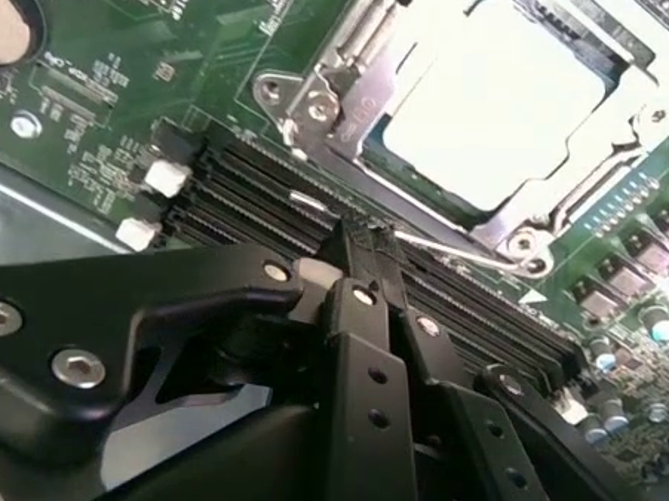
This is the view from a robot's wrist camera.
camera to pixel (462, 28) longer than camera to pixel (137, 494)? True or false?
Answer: True.
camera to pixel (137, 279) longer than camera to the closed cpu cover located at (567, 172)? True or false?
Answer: False.
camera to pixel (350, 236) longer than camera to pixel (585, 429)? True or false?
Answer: False.
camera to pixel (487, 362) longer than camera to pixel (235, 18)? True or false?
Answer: True.
